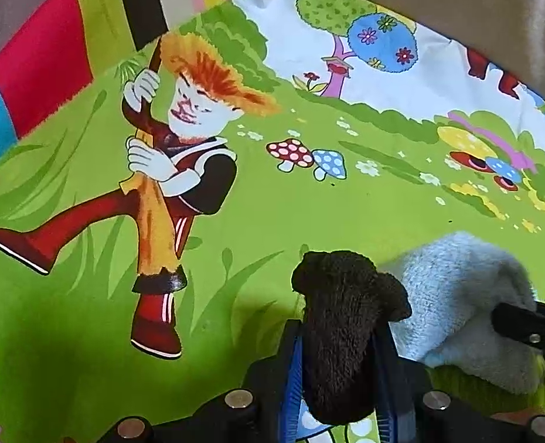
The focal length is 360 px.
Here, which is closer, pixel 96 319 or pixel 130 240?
pixel 96 319

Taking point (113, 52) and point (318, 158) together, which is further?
point (318, 158)

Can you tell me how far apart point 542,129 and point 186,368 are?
0.56 meters

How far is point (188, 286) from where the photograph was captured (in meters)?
0.19

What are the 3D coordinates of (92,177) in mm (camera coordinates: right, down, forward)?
(-110, -27, 199)

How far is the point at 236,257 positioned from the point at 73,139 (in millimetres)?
123

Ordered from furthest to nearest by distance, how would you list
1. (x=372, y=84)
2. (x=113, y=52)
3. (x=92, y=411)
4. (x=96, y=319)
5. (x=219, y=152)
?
(x=372, y=84) → (x=219, y=152) → (x=113, y=52) → (x=96, y=319) → (x=92, y=411)

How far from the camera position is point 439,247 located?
0.18 m

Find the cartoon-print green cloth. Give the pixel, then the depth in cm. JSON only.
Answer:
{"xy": [77, 299], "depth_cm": 16.2}

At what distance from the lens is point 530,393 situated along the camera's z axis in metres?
0.16

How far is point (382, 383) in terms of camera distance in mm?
78

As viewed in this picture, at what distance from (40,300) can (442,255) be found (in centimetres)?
20.7

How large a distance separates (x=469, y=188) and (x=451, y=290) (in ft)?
0.60

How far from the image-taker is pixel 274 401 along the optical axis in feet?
0.24

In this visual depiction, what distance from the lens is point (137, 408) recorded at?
14.3cm

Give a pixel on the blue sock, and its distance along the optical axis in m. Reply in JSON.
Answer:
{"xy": [457, 292], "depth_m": 0.172}

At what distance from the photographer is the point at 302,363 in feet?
0.32

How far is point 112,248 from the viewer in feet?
0.62

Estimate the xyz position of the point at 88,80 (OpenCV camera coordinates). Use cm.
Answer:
(-11.9, -8.8, 19.5)

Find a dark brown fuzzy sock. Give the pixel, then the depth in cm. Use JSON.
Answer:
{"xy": [343, 329], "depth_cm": 9.8}
